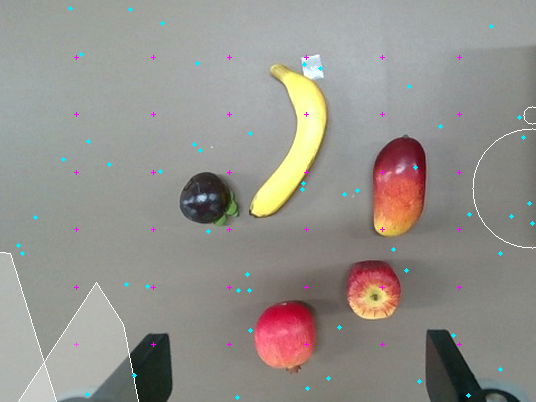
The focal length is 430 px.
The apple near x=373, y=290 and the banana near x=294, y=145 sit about 0.197 metres from each other.
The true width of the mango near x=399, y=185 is 0.059 metres.
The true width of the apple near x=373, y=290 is 0.063 metres.
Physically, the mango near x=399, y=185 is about 0.115 metres in length.
